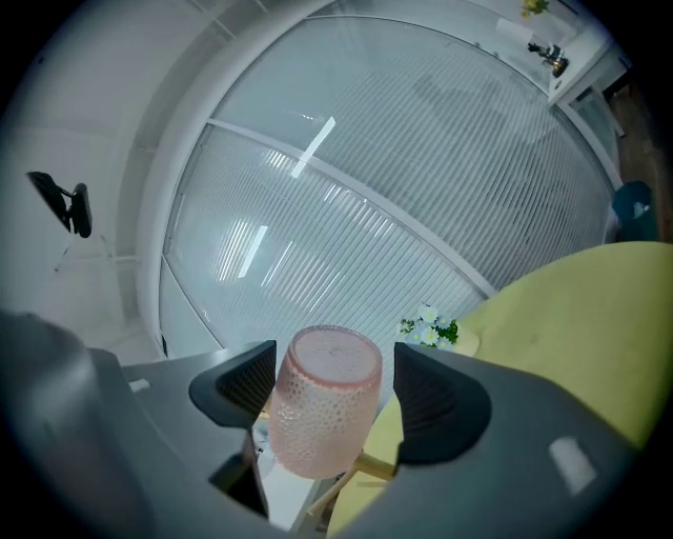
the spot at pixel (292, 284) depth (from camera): 0.60m.
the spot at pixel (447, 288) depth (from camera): 0.44m.
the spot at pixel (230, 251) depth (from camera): 0.68m.
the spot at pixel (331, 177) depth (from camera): 0.51m.
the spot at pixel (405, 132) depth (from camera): 0.40m.
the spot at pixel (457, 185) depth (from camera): 0.38m.
